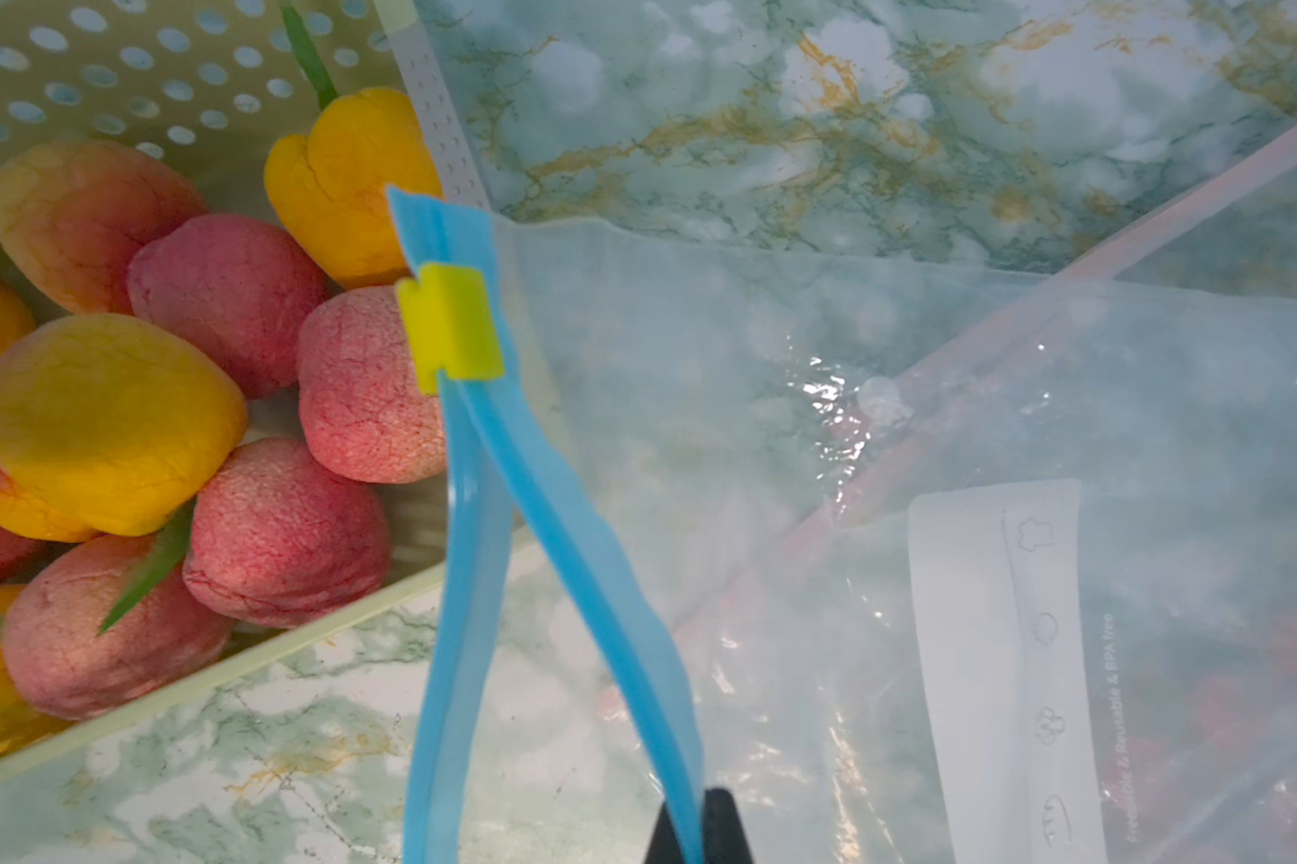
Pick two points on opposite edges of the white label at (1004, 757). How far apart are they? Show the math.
Real size: about 6.0 cm
Edges: (937, 763), (1092, 751)
Apparent size = sqrt((1092 - 937)^2 + (763 - 751)^2) = 155 px
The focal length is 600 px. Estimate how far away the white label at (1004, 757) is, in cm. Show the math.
Distance from the camera = focal length * real size / apparent size = 600 * 6.0 / 155 = 23.2 cm
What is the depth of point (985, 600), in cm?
24.3
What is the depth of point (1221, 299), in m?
0.245
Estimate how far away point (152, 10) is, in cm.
20.6
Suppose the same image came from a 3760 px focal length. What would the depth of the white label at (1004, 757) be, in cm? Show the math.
Distance from the camera = focal length * real size / apparent size = 3760 * 6.0 / 155 = 145.5 cm
